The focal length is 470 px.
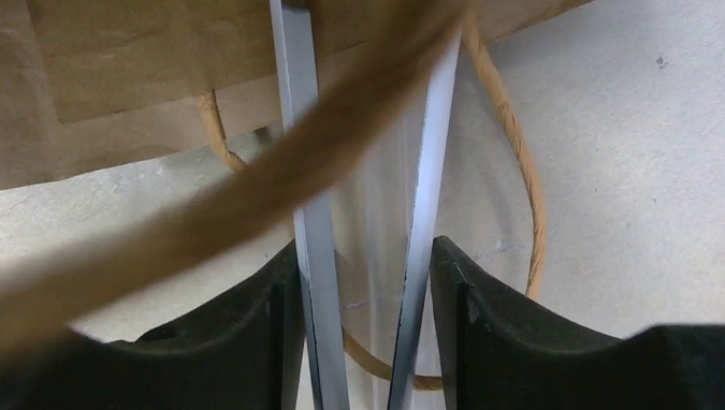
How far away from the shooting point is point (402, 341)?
135mm

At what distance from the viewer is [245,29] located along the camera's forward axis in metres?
0.125

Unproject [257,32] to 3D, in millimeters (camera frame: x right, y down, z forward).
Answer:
(-29, -47, 126)

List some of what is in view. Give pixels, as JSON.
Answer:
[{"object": "string handle", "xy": [234, 211]}]

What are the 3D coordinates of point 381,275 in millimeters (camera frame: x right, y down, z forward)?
(7, 23, 156)

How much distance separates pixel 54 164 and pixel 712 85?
19.5cm

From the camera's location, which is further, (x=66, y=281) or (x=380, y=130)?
(x=66, y=281)

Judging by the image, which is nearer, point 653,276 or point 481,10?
point 481,10

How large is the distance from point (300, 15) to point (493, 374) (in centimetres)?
9.8

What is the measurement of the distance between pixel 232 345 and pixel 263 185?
8.2 cm

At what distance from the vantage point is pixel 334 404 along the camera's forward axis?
0.446ft

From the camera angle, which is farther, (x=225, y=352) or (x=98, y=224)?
(x=98, y=224)

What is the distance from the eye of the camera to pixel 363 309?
0.158 meters

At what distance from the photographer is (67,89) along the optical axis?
122 millimetres

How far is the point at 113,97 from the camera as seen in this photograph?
0.125 m

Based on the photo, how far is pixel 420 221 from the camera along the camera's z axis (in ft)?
0.442

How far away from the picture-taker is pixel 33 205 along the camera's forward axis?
161 millimetres

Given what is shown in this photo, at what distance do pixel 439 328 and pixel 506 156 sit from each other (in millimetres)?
58
